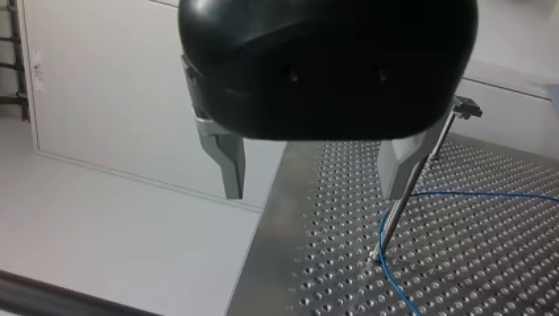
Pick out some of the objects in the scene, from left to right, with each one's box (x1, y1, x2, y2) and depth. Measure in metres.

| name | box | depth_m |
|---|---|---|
| metal rod | [0, 271, 157, 316] | 0.334 |
| metal rod | [0, 96, 26, 105] | 1.743 |
| metal rod | [8, 0, 30, 121] | 1.601 |
| metal rod | [372, 157, 427, 262] | 0.395 |
| blue cable | [378, 191, 559, 316] | 0.418 |
| black clamp | [452, 96, 483, 120] | 0.622 |

